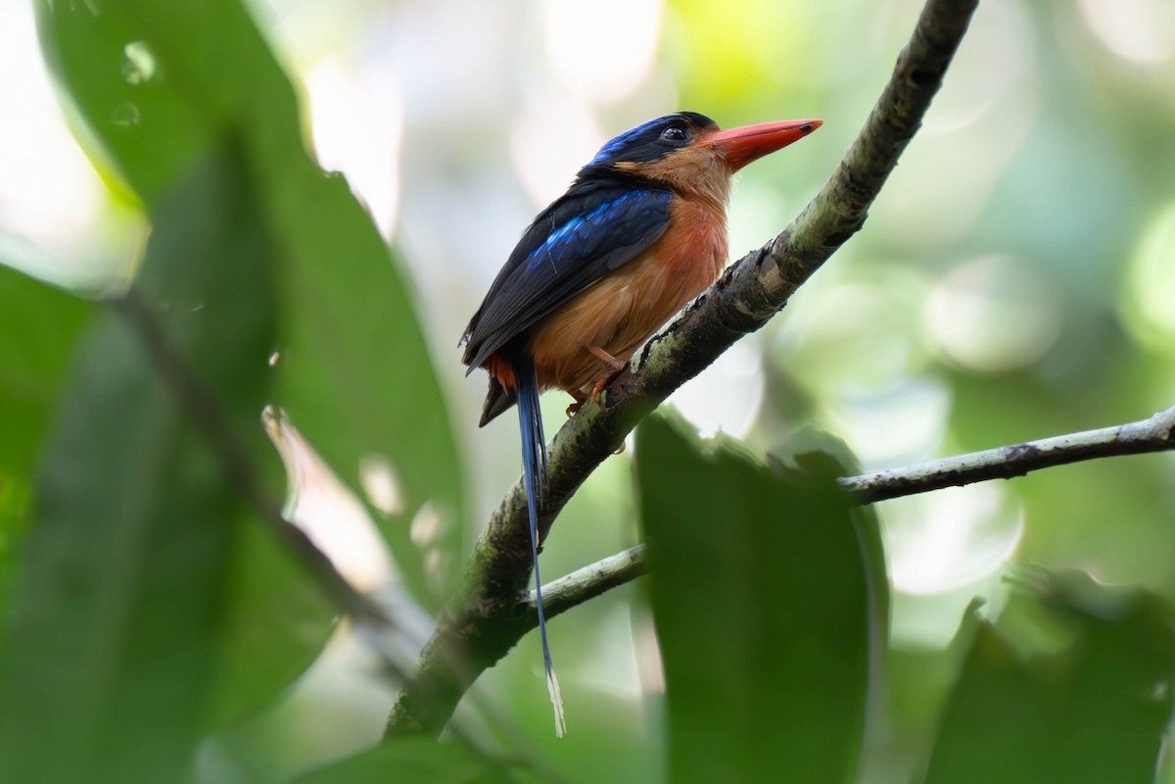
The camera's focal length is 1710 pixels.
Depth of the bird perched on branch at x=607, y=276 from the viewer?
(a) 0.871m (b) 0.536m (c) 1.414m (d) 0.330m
(b)

